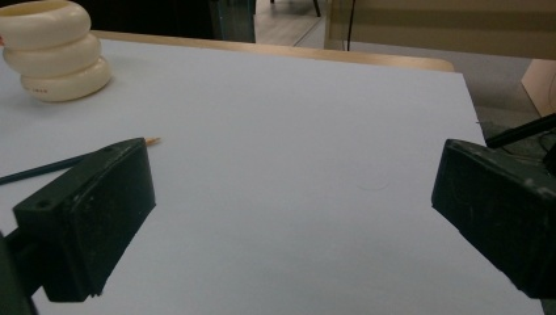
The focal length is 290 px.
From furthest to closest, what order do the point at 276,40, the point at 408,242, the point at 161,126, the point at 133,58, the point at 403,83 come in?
the point at 276,40 > the point at 133,58 > the point at 403,83 > the point at 161,126 > the point at 408,242

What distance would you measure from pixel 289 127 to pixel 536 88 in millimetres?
2024

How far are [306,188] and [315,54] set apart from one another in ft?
1.120

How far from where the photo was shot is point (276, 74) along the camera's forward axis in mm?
393

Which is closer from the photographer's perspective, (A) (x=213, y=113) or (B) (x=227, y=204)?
(B) (x=227, y=204)

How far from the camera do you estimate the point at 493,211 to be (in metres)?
0.066

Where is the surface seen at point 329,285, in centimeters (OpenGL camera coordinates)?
(3.1, -7.5, -16.6)

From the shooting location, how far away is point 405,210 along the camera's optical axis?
204 millimetres

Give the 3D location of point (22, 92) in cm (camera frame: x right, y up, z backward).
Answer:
(-34.7, 8.8, -38.6)

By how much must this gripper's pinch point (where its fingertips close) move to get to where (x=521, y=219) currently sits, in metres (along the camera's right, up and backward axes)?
(0.043, -0.007, 0.052)

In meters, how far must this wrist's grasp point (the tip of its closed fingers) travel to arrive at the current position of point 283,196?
0.111

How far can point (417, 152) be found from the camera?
0.813 ft

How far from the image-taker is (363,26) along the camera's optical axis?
1.432m

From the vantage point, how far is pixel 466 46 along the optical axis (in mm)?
1309

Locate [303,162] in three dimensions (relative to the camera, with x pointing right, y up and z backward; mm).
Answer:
(23, -4, -248)

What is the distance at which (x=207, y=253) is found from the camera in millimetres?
186

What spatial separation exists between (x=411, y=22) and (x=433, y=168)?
1379 mm

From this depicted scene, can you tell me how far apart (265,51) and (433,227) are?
425 millimetres

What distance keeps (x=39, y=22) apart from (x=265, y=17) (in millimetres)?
3284

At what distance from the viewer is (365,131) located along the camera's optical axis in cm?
27.6

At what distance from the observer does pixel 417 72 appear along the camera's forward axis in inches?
14.55

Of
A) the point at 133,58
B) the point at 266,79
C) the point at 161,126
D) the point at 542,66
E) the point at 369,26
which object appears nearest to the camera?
the point at 161,126

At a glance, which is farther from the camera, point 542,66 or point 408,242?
point 542,66

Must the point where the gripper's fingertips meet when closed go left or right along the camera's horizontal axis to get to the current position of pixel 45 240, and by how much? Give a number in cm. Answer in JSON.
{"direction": "left", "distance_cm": 4.8}

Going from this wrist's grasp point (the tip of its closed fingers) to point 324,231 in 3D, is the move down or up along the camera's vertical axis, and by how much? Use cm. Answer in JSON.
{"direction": "down", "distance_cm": 4.4}

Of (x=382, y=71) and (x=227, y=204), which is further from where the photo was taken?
(x=382, y=71)
